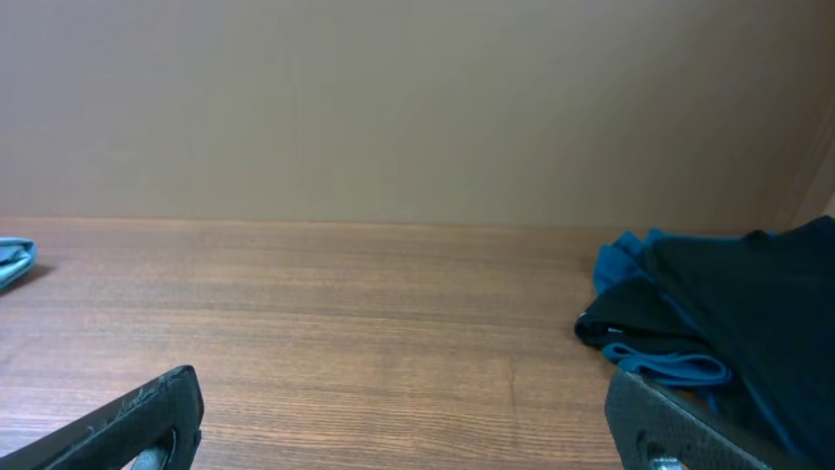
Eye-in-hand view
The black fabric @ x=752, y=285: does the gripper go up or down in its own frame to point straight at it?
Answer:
Move the gripper down.
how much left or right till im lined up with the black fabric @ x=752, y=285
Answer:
About 31.5 centimetres right.
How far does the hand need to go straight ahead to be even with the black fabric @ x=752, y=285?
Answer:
26.8 centimetres in the pointing direction.
